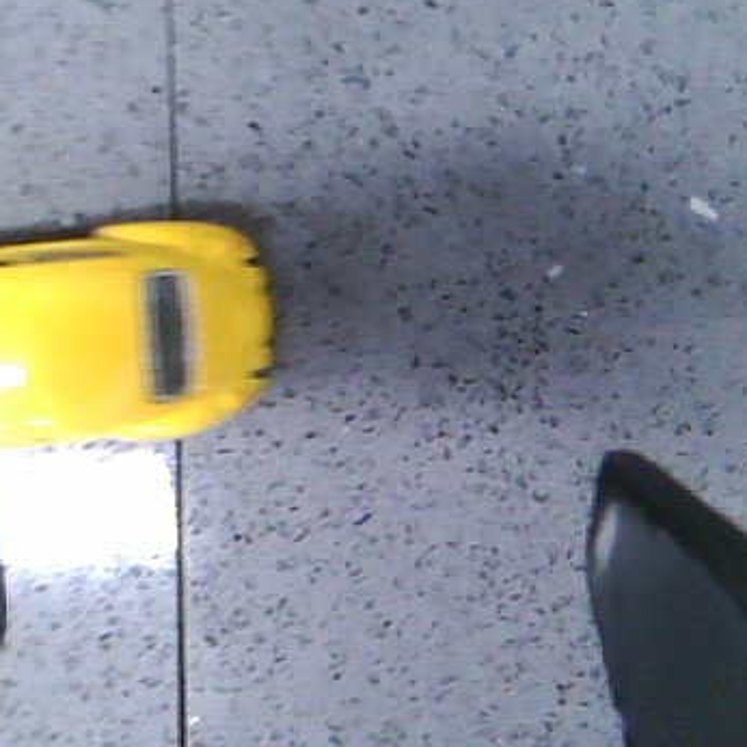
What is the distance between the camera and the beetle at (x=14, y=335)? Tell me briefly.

20.2cm.

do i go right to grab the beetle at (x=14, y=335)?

no

